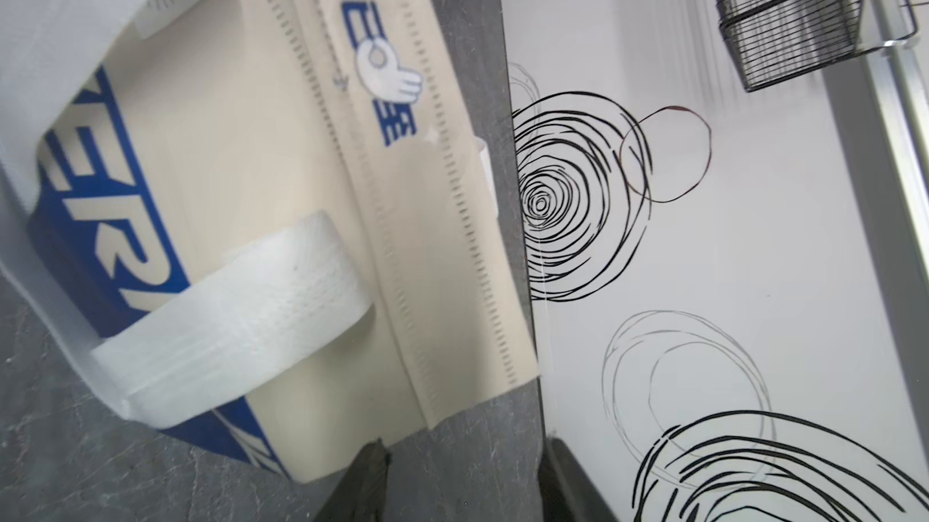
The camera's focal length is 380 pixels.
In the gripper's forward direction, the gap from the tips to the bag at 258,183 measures 3.2 cm.
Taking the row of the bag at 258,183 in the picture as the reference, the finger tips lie below it.
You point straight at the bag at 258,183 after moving 5.4 cm to the left and 5.5 cm up.
